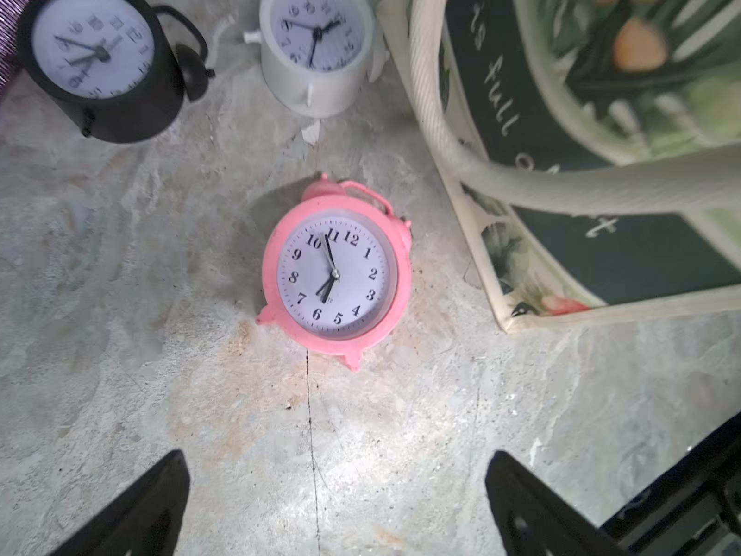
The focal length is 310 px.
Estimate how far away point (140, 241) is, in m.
0.232
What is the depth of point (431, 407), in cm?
25.6
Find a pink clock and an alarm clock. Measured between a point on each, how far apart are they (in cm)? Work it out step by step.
Pink clock: pixel (335, 257), depth ~ 23.1 cm
Alarm clock: pixel (94, 49), depth ~ 20.6 cm
Gap across the image ~ 20.4 cm
Depth gap = 23.1 - 20.6 = 2.5 cm
Total distance = sqrt(gap across the image**2 + depth gap**2) = sqrt(20.4**2 + 2.5**2) = 20.6 cm
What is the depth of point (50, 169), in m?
0.226
